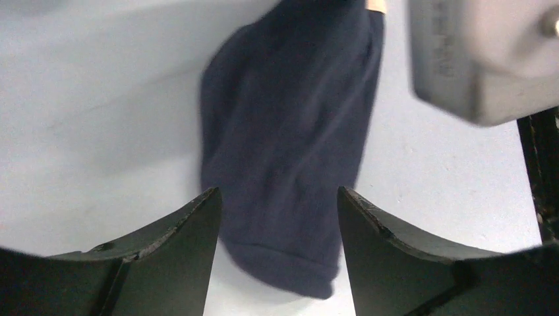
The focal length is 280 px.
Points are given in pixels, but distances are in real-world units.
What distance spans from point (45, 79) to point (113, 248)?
0.638ft

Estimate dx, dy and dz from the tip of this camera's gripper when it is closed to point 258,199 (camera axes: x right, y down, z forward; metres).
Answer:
(-0.015, 0.011, 0.061)

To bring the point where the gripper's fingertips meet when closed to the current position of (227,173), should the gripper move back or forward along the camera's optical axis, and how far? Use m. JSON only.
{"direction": "forward", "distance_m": 0.058}

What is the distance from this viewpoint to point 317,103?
0.206 meters

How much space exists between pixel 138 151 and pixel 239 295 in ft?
0.433

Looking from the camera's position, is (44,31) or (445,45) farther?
(44,31)

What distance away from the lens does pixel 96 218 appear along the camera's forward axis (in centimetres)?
20.4

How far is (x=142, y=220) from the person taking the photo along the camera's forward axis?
20.7 centimetres

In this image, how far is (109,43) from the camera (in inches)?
7.99

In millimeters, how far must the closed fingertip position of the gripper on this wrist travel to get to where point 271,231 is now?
73

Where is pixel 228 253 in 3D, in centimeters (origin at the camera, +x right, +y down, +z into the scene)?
(-4.0, 7.1, 21.2)

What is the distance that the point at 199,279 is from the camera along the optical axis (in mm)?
110

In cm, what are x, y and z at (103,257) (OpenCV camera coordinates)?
(-3.7, 2.1, 5.9)

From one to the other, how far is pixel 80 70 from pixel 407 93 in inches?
9.69

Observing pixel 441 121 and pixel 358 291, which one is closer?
pixel 358 291

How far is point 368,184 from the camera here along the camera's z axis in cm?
22.3

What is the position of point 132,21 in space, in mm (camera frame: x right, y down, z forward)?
(-108, -100, 204)

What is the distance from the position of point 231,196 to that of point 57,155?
12.7cm

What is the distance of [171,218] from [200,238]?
1.7 centimetres

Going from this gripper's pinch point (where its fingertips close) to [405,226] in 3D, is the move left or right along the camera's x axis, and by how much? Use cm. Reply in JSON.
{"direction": "right", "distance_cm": 4.3}

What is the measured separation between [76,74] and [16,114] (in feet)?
0.161

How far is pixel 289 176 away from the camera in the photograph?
0.695 ft

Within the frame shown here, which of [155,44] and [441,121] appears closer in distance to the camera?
[155,44]

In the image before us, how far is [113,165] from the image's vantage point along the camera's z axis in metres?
0.205

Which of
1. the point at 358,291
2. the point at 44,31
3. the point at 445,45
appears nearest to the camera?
the point at 445,45

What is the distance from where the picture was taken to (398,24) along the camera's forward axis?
0.730 ft

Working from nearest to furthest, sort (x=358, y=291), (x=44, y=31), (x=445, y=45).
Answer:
(x=445, y=45)
(x=358, y=291)
(x=44, y=31)
